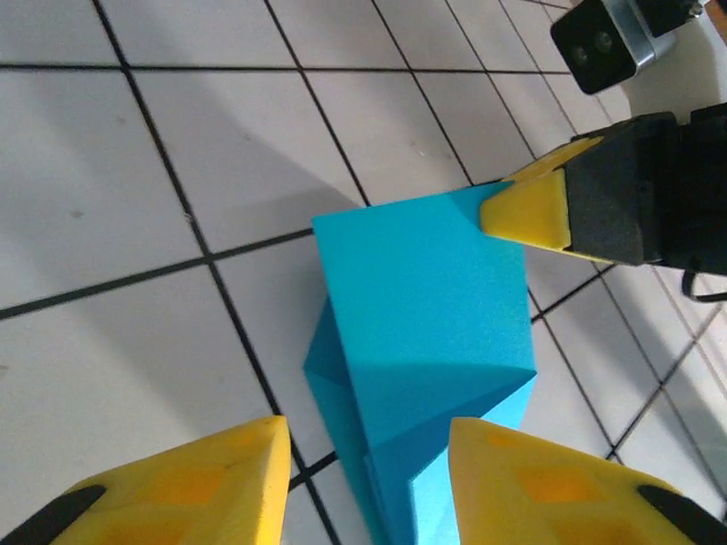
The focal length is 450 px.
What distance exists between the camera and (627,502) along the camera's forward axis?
2.37 inches

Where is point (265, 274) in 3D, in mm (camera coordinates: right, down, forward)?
(-44, 0, 208)

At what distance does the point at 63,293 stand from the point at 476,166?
0.890ft

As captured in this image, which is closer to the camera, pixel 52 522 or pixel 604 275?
pixel 52 522

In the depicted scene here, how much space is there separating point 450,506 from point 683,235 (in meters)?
0.151

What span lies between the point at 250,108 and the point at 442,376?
0.552 ft

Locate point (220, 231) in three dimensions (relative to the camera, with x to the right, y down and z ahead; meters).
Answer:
(-0.064, -0.020, 0.203)

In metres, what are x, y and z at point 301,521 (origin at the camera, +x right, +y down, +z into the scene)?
(-0.024, 0.097, 0.176)

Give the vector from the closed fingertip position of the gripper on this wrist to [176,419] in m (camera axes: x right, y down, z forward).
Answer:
(-0.070, 0.019, 0.072)

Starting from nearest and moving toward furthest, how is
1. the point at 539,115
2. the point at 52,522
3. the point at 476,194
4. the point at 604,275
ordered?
the point at 52,522 → the point at 476,194 → the point at 604,275 → the point at 539,115

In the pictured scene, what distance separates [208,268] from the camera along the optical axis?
19.4 cm

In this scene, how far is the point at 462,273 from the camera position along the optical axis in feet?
0.660

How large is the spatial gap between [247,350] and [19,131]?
0.123 meters

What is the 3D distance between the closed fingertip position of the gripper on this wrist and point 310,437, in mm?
106

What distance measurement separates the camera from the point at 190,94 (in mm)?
221

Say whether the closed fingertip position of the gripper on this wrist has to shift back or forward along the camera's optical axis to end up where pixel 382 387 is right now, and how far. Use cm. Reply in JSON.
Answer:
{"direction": "forward", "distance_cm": 9.1}

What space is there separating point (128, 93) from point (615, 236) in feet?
0.735

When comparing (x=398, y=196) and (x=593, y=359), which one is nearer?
(x=398, y=196)

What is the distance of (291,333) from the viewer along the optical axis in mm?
203

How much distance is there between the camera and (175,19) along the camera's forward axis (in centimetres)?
23.3

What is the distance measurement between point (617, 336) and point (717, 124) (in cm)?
21.2

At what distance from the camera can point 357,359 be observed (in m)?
0.182

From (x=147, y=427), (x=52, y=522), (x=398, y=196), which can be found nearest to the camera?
(x=52, y=522)

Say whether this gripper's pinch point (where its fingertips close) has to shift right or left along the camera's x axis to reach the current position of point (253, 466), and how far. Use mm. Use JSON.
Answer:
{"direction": "left", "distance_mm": 18}

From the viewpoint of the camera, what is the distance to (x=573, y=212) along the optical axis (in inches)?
7.31

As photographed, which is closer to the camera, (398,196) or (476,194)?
(476,194)

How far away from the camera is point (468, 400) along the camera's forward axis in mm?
197
